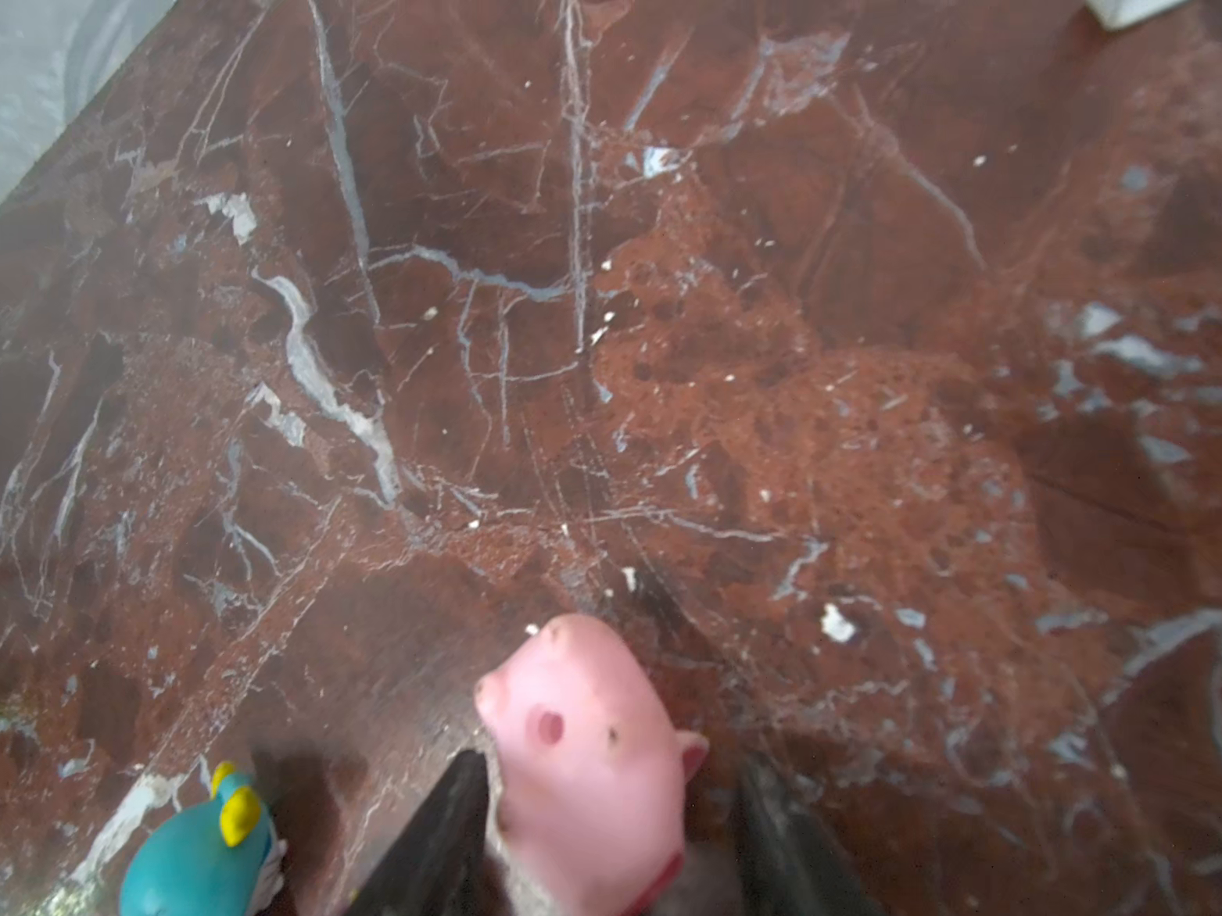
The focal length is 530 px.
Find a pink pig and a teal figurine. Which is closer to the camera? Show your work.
Pink pig: at (599, 763), depth ≈ 8.6 cm
Teal figurine: at (202, 881), depth ≈ 10.7 cm
Depths: 8.6 < 10.7
Closer to the camera: pink pig
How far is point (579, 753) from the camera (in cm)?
8.8
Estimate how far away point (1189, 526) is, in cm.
8.7
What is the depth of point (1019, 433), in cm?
10.0
